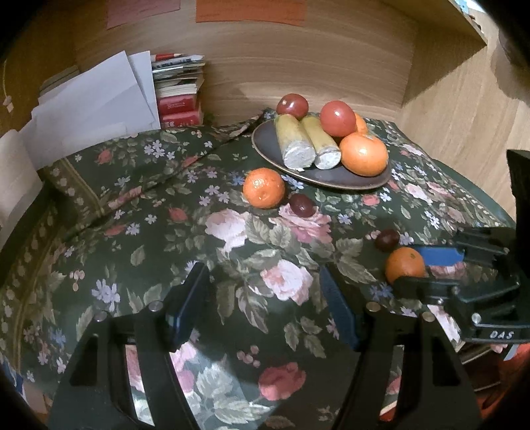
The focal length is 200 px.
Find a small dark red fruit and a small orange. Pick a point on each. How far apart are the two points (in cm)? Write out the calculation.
Small dark red fruit: at (302, 205), depth ≈ 18.1 cm
Small orange: at (264, 187), depth ≈ 17.2 cm
Offset across the image ≈ 3.7 cm
Depth offset = 18.1 − 17.2 = 0.9 cm
Total distance = √(offset across the image² + depth offset²) = √(3.7² + 0.9²) = 3.8 cm
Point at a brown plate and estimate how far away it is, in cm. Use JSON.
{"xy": [339, 178], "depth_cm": 22.3}
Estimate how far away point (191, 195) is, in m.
0.198
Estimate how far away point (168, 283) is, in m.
0.117
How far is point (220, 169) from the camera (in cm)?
23.1
